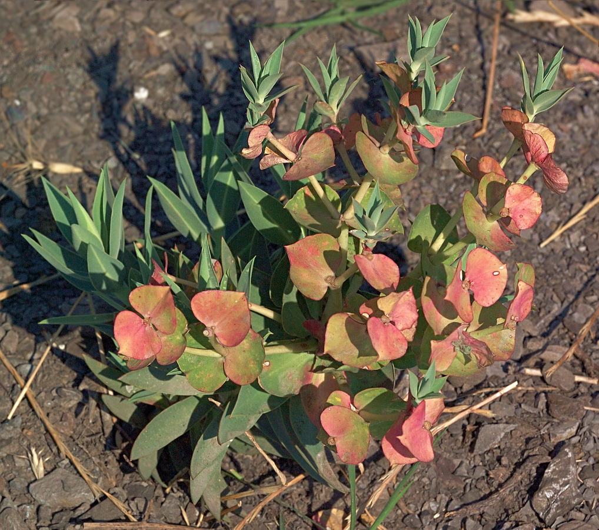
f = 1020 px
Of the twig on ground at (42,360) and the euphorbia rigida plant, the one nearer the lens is the euphorbia rigida plant.
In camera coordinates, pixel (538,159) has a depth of 46.1 centimeters.
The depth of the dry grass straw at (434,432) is 55.3 centimeters.
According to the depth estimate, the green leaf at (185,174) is 57.5 centimeters from the camera.
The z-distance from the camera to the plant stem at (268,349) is 49.0 centimeters.
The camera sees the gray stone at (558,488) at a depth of 55.0 centimeters.
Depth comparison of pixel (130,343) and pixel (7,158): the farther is pixel (7,158).
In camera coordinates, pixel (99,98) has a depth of 76.2 centimeters.
